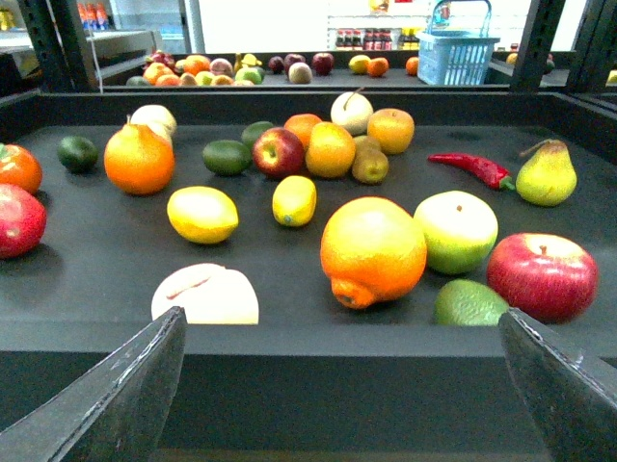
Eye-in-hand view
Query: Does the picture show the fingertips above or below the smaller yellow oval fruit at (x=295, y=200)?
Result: below
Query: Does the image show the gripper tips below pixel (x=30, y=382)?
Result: no
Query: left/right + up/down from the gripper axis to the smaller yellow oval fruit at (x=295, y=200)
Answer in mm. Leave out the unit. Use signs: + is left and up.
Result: [25, -128]
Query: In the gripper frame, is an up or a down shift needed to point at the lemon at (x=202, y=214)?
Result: down
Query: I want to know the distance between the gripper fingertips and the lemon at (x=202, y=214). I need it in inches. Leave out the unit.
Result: 13.8
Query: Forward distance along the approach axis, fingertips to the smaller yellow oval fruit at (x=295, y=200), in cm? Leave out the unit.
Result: 35.2
